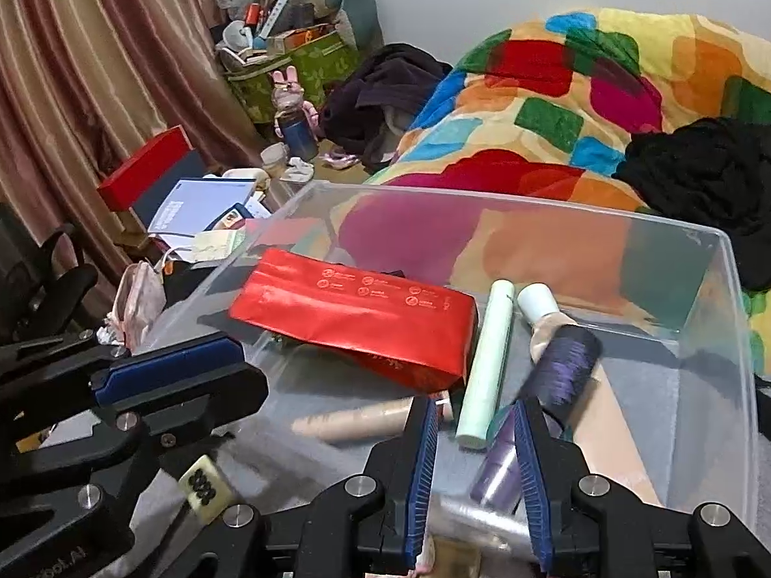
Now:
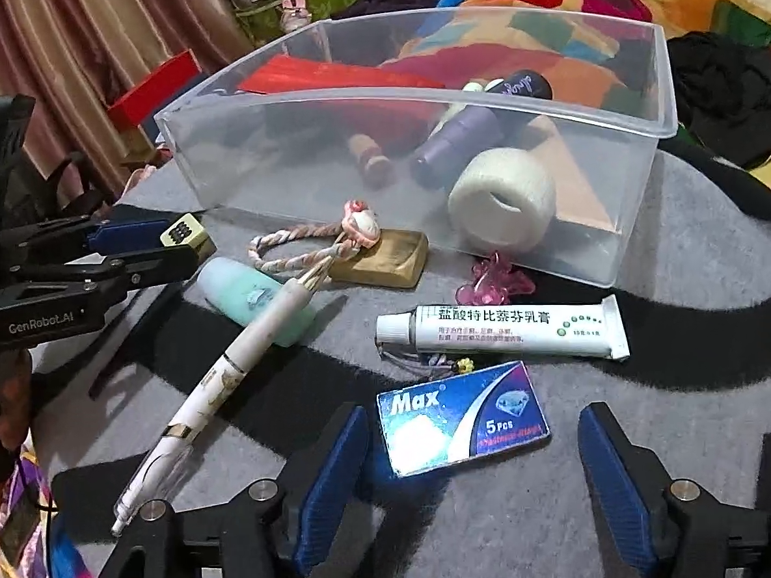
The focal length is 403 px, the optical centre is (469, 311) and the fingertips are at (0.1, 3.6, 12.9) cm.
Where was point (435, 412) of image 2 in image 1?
out of view
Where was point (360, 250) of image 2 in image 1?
[419, 574]
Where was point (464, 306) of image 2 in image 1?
out of view
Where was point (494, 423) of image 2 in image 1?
out of view
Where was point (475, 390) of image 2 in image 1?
out of view
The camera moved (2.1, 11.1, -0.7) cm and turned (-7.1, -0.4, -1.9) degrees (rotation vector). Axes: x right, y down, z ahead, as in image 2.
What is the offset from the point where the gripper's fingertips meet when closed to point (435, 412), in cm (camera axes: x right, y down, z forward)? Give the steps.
In image 1: out of view, so can't triangulate
Estimated depth ≈ 11.7 cm
Right of the camera = (x - centre x) × depth / focal length = (435 - 469) × 11.7 / 403 = -1.0 cm
Down from the camera = (y - centre y) × depth / focal length = (412 - 311) × 11.7 / 403 = 2.9 cm
Offset = (right, down, depth) - fingertips = (-1.0, 2.9, 11.7) - (0.1, 3.6, 12.9) = (-1.1, -0.7, -1.2) cm
Would closing now pinch that exact spot? yes
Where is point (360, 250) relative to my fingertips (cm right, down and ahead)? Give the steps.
In image 1: (419, 574)
Lens distortion: too large to triangulate
Estimated depth ≈ 15.8 cm
Right of the camera ≈ -4.4 cm
Down from the camera ≈ -2.5 cm
Offset = (right, down, depth) - fingertips = (-4.4, -2.5, 15.8) - (0.1, 3.6, 12.9) = (-4.5, -6.1, 2.9) cm
Would closing now pinch that exact spot? no
